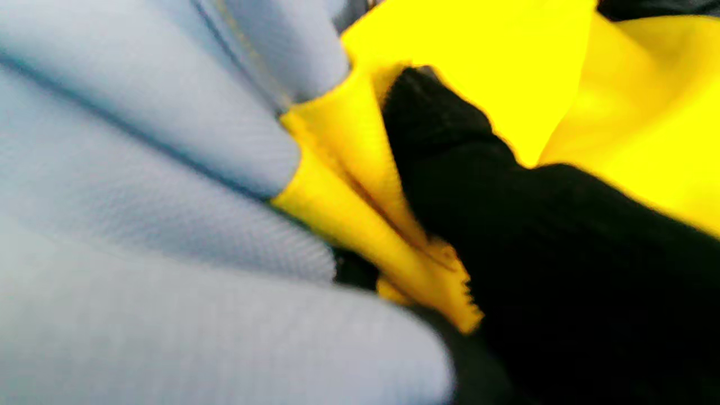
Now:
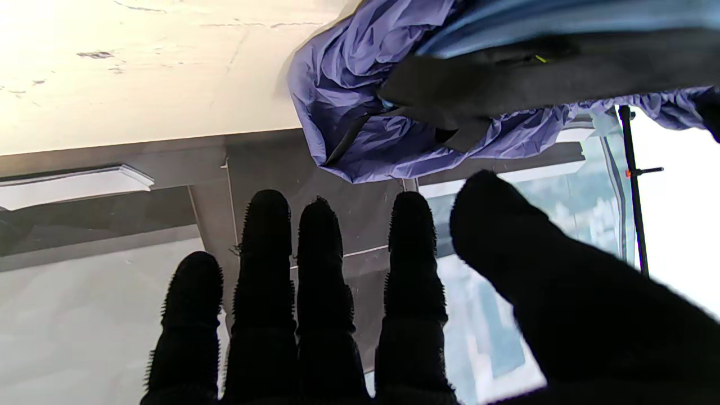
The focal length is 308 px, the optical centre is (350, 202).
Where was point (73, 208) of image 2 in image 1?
out of view
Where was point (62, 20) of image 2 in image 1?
out of view
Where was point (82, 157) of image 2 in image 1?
out of view
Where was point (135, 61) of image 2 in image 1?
out of view
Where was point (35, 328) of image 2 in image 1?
out of view
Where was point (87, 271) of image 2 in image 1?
out of view
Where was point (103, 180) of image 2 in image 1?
out of view
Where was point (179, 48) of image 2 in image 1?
out of view
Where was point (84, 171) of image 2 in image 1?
out of view
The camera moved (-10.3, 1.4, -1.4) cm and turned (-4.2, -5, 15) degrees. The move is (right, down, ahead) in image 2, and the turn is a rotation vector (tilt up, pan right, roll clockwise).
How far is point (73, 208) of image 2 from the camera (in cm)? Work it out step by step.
In image 1: out of view, so can't triangulate
Estimated depth ≈ 41.5 cm
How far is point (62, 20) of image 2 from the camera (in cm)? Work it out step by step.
In image 1: out of view, so can't triangulate
Estimated depth ≈ 15.3 cm
